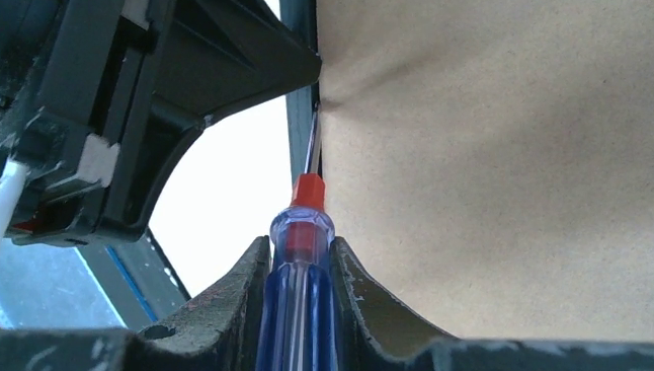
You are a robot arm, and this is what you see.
- the screwdriver at (297, 346) depth (from camera): 0.101m.
- range to the surface at (501, 329): 0.203m.
- closer: the surface at (549, 264) or the surface at (447, 276): The surface at (549, 264).
- the surface at (452, 139) depth estimate: 0.183m.
- foreground pick, the surface at (0, 70) vs the surface at (553, 161): The surface at (0, 70).
- viewer distance to the surface at (651, 297): 0.165m.
- distance from the surface at (553, 161) to the screwdriver at (297, 346): 0.120m.
